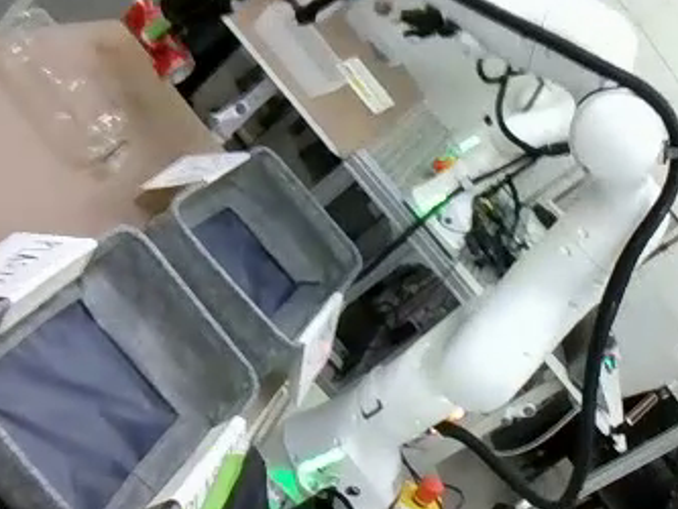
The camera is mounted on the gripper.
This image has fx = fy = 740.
How far away does the CAN basket located at 296,235 sit from the point where this was shot? Round it. Answer: 108 cm
Hey, which is nearer the camera, the spot at 298,39 or the spot at 88,176? Answer: The spot at 88,176
Pick the nearer of the spot at 3,402 and the spot at 507,361. Answer: The spot at 3,402
The spot at 298,39 to the CAN basket located at 296,235, how far? Round it. Answer: 126 cm
If I'm looking through this camera, how far away is the spot at 526,367? Round it. Answer: 89 cm
Depth of the spot at 125,428 from the viewer? Round it. Answer: 70 cm
How far into the scene is the spot at 565,306, counting from the camera? Round it. Answer: 86 cm
